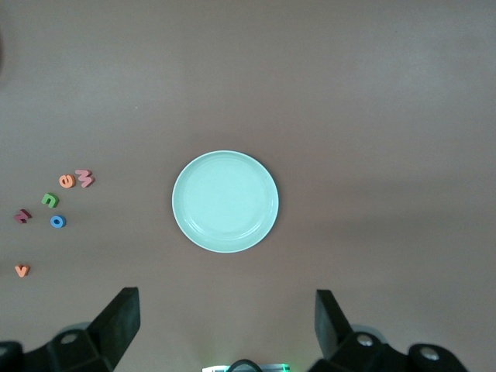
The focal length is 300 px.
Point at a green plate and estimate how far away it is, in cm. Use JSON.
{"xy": [225, 201], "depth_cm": 58.0}
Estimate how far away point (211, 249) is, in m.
0.583
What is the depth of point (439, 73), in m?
0.531
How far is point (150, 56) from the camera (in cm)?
53.0
